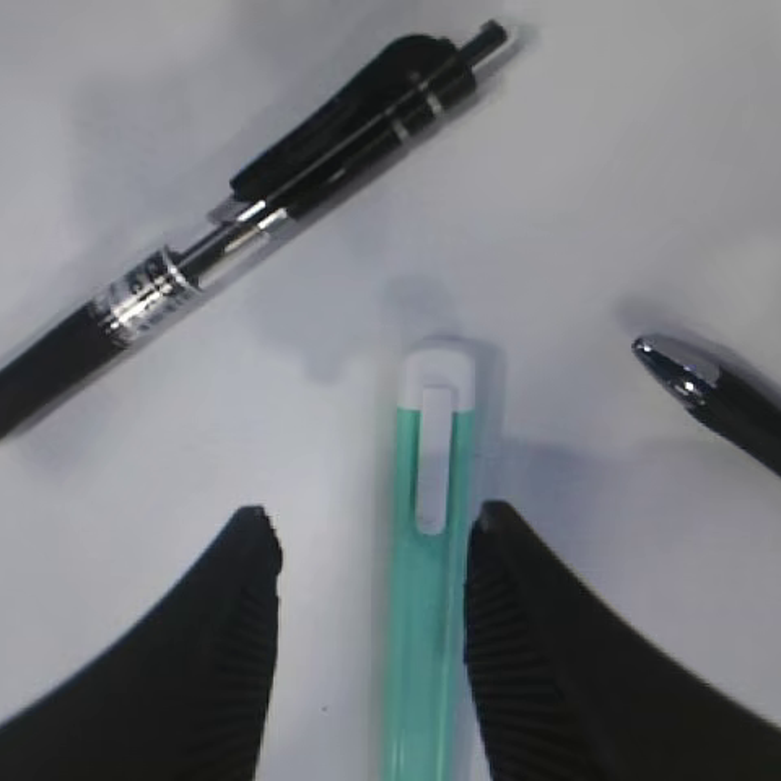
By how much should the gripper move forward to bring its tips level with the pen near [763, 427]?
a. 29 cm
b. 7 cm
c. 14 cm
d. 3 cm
d. 3 cm
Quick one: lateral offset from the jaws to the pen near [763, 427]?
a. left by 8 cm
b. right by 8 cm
b. right by 8 cm
